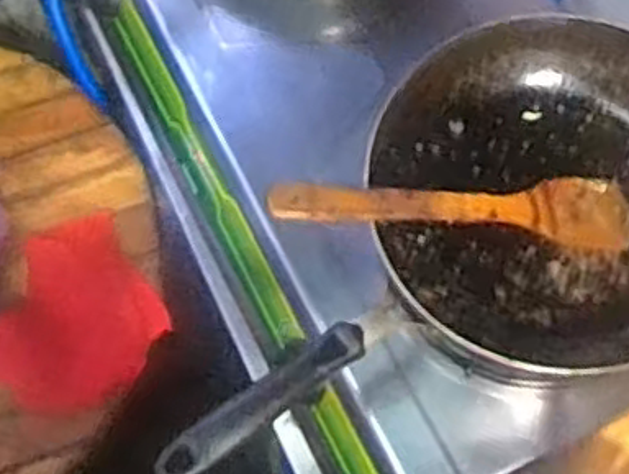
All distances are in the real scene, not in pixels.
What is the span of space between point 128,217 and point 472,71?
17.05 inches

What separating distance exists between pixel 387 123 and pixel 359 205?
0.103m

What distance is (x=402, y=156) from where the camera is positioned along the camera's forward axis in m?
0.785

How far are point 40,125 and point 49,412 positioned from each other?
0.335m

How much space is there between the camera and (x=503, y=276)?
76.3 centimetres

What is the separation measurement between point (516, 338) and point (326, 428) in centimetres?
17.1

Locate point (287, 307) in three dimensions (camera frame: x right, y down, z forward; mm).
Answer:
(-22, 58, 800)

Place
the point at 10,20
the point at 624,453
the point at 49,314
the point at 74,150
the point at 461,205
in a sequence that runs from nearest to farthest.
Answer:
the point at 461,205 < the point at 624,453 < the point at 49,314 < the point at 74,150 < the point at 10,20

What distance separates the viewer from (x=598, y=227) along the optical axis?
74.9cm

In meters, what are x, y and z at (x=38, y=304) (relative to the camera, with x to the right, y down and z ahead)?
(-0.282, 0.069, 0.993)

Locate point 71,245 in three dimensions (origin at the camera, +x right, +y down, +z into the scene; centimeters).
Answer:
(-25.7, 0.9, 102.7)

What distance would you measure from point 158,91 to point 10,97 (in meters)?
0.296

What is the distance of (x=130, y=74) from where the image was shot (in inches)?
38.02

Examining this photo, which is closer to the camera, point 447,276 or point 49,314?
point 447,276

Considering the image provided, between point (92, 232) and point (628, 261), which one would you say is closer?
point (628, 261)

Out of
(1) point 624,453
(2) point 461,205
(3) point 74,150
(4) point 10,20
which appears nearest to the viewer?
(2) point 461,205

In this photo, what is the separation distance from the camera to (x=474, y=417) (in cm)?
77.6

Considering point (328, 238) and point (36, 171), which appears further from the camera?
point (36, 171)

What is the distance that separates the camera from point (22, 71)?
3.719 ft

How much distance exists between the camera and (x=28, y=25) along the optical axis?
4.221ft

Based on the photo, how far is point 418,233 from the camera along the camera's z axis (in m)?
0.758

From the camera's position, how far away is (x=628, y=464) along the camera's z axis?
826 mm

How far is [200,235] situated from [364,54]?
0.226 meters
